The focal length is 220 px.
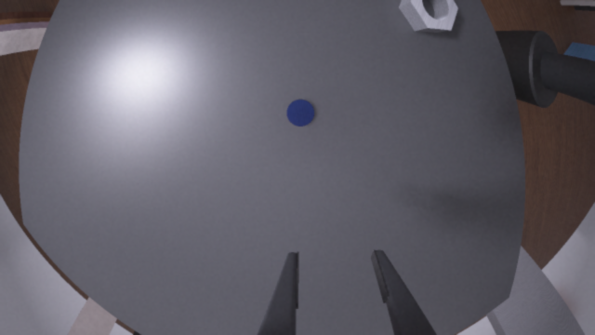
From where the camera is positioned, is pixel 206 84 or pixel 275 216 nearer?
pixel 206 84

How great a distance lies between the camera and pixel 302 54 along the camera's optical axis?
0.477 ft

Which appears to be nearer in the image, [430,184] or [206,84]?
[206,84]

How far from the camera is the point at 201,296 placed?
0.891 ft

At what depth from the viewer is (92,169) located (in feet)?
0.60

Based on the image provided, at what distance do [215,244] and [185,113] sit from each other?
140 millimetres

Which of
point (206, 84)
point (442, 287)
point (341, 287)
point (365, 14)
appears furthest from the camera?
point (442, 287)

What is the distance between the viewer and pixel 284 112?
0.536 ft

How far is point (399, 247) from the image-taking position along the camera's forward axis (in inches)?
8.92

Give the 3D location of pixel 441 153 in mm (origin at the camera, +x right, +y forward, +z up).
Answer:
(134, 177, 13)

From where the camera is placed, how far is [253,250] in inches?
8.83

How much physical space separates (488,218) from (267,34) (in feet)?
1.09

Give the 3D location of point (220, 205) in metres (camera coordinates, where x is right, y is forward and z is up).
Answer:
(-0.072, 0.199, -0.035)

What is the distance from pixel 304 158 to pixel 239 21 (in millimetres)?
119

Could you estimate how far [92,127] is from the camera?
0.532 feet

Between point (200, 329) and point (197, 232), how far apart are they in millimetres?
297

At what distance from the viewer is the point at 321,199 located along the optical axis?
0.644 feet
